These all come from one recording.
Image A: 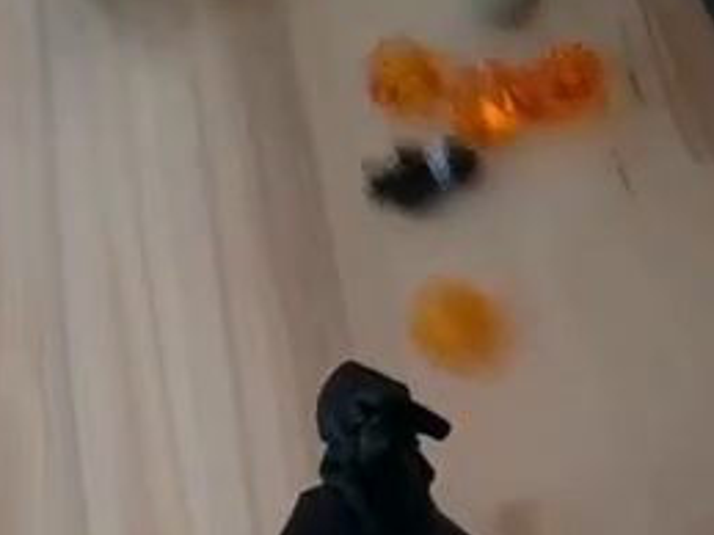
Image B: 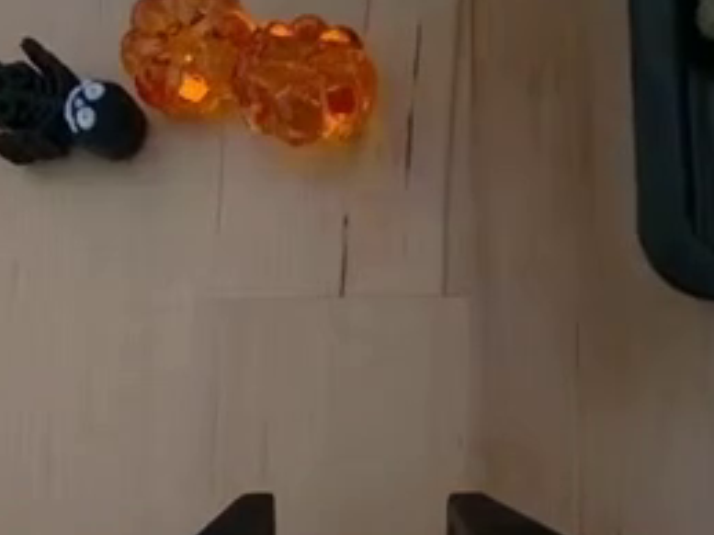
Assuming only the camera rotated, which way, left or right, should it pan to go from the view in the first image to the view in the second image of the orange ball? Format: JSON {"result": "right"}
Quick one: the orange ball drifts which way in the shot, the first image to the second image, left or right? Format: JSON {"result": "left"}
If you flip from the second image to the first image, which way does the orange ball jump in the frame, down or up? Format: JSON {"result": "down"}
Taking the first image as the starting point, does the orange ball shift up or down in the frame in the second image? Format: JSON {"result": "up"}
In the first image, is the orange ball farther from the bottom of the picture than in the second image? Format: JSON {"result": "no"}
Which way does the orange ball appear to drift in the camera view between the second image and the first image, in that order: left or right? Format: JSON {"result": "right"}
